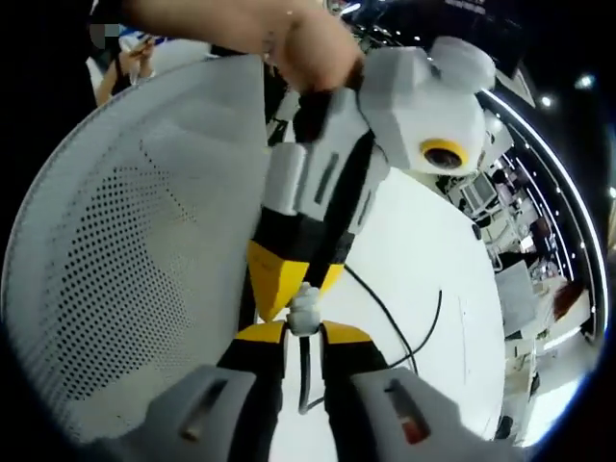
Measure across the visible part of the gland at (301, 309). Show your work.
Actual size ≈ 1.7 cm
Endpoints: (290, 310), (319, 308)
Size in the image = √((319 - 290)² + (310 - 308)²) = 29 px
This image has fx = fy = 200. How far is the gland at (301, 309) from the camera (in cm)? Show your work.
Depth = focal length · actual size / size in the image = 200 · 1.7 / 29 = 11.7 cm
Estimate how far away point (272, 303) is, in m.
0.099
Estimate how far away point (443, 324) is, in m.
0.371
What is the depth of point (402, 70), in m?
0.060
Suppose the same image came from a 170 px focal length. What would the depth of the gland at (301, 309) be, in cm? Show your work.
Depth = focal length · actual size / size in the image = 170 · 1.7 / 29 = 10.0 cm
